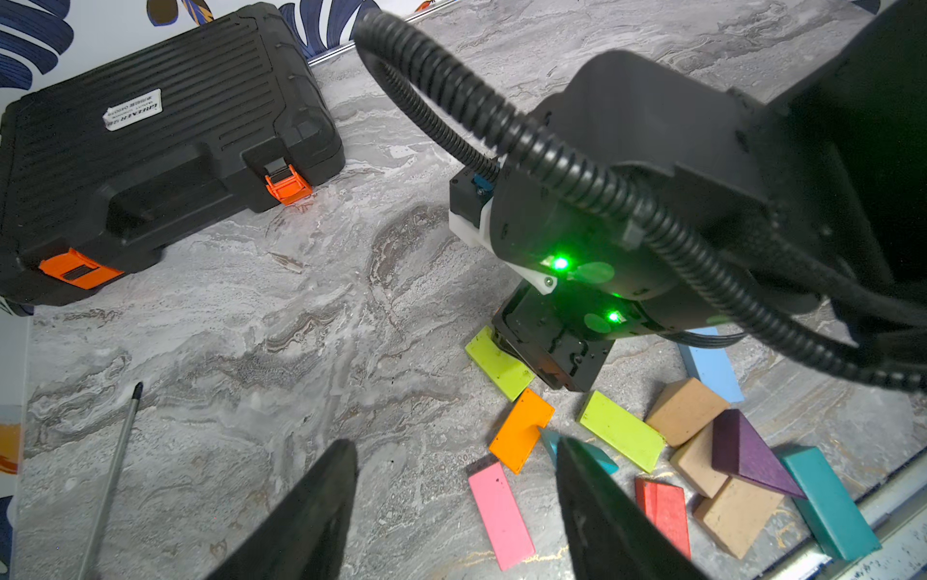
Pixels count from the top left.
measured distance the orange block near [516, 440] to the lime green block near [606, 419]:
7.6 cm
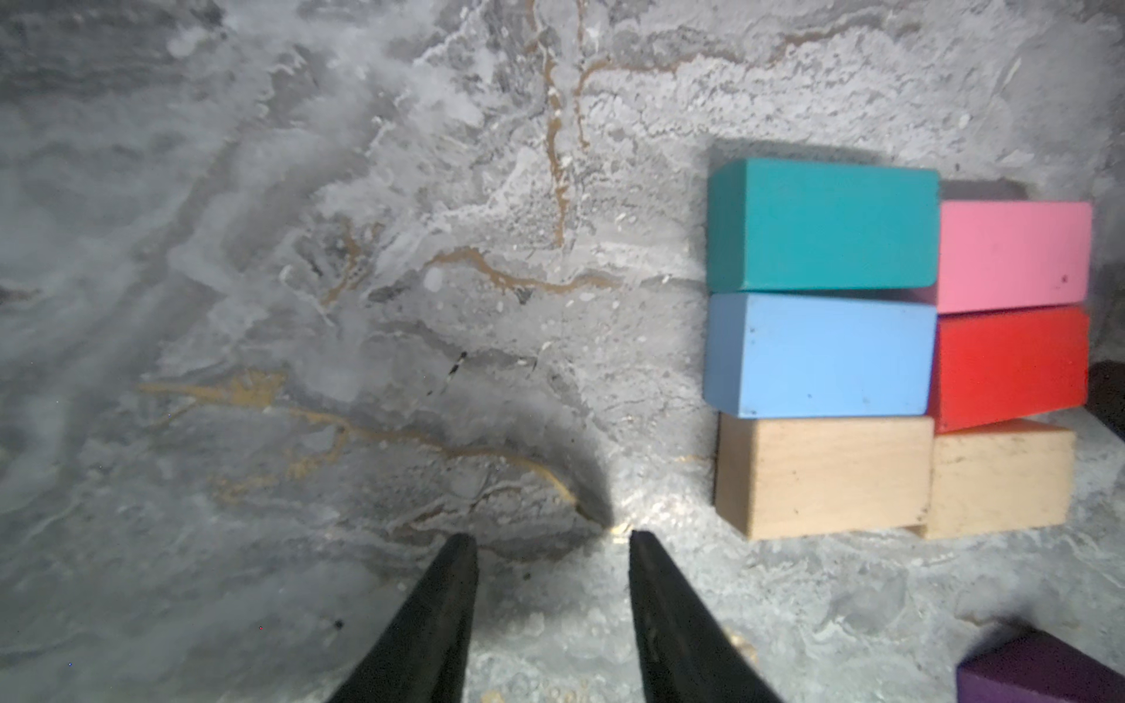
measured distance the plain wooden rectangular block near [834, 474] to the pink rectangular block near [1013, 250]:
8.1 cm
